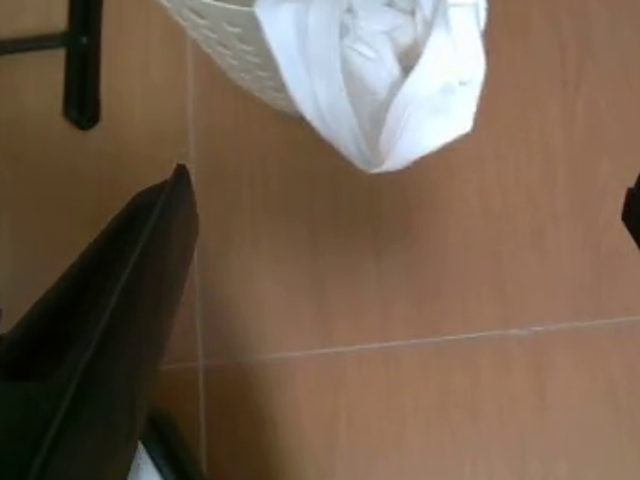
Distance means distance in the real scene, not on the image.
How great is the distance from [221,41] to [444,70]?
0.235 m

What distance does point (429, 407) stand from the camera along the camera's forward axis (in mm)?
655

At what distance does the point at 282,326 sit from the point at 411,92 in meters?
0.357

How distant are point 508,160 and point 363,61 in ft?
1.116

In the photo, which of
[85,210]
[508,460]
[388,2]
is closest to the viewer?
[388,2]

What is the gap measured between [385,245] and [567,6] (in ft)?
1.298

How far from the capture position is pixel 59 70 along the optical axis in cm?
82.7

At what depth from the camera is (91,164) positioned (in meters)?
0.788

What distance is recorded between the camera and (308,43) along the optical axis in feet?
1.403

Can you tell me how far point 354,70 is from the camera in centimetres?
43.1

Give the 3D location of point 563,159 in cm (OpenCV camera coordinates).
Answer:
(29.5, -9.8, 69.6)

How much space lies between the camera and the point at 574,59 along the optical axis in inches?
28.43

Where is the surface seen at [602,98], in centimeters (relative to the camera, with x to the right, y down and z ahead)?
(35.1, -17.6, 70.6)

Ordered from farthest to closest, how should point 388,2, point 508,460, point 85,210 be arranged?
point 85,210 > point 508,460 > point 388,2

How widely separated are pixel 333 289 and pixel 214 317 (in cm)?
14.5

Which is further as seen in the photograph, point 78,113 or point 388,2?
point 78,113

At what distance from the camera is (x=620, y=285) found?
2.148ft

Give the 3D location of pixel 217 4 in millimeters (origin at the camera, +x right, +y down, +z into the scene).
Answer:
(-79, -185, 468)

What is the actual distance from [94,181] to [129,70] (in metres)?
0.157

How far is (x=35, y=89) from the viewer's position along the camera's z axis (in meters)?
0.825

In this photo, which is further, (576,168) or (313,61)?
(576,168)

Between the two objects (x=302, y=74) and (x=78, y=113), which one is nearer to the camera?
(x=302, y=74)

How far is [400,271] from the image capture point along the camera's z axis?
0.696 m
